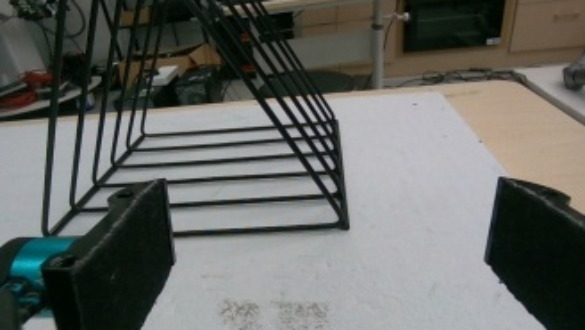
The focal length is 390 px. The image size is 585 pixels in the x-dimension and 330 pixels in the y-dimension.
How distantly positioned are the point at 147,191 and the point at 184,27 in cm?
320.9

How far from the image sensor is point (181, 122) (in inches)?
16.66

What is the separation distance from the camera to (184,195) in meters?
0.283

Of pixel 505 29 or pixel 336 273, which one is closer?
pixel 336 273

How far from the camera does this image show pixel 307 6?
1.392 metres

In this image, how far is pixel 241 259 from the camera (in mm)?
211

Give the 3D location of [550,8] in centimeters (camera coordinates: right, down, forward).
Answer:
(151.7, -92.2, 232.8)

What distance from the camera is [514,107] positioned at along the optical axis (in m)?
0.402

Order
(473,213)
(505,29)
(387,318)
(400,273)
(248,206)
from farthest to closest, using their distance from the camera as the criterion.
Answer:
(505,29) > (248,206) > (473,213) > (400,273) > (387,318)

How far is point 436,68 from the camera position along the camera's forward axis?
2518 millimetres

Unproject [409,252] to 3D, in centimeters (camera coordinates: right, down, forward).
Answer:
(6.2, 4.6, 20.3)

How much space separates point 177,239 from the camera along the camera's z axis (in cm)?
23.4

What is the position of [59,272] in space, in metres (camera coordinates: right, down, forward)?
(-0.037, 0.017, 0.060)

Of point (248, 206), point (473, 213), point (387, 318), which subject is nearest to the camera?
point (387, 318)

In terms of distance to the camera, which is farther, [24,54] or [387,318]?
[24,54]

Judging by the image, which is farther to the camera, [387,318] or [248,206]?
[248,206]

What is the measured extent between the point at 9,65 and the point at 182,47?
1138mm

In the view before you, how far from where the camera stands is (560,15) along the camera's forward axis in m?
2.339

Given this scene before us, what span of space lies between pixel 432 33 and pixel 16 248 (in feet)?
8.821

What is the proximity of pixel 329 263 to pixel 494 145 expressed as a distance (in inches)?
8.39

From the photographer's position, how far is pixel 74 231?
0.250 m

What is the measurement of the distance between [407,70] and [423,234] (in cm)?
249.6

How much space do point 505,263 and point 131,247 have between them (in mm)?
88
